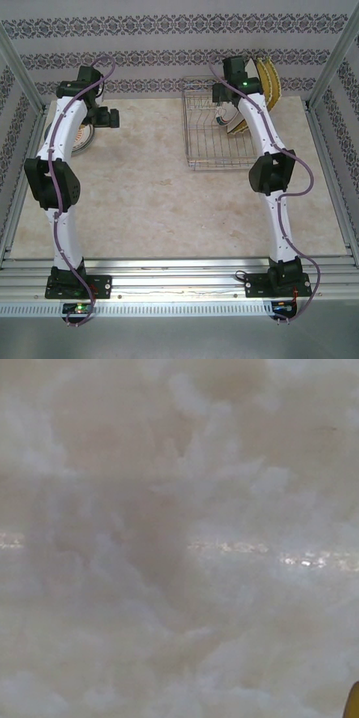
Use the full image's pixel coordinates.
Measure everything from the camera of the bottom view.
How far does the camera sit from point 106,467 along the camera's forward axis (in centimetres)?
26.0

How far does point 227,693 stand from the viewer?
28.2 centimetres

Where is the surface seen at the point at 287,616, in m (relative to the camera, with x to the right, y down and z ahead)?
(0.054, 0.040, 0.281)

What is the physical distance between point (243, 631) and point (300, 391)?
125mm

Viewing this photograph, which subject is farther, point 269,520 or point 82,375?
point 269,520

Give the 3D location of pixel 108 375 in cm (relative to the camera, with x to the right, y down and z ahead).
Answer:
(-3.5, -8.3, 25.5)

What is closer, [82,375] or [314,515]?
[82,375]

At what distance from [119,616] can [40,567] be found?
49mm

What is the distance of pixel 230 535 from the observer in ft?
0.894

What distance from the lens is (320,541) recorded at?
0.915ft

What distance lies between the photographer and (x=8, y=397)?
0.817 ft

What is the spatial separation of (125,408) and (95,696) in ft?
0.498

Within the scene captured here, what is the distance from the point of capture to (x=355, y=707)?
0.100 m

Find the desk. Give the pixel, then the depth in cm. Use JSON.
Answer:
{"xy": [224, 458], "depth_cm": 26.8}

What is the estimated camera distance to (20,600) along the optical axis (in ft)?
0.858

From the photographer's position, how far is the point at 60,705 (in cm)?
27.1

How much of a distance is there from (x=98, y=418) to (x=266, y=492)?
94mm
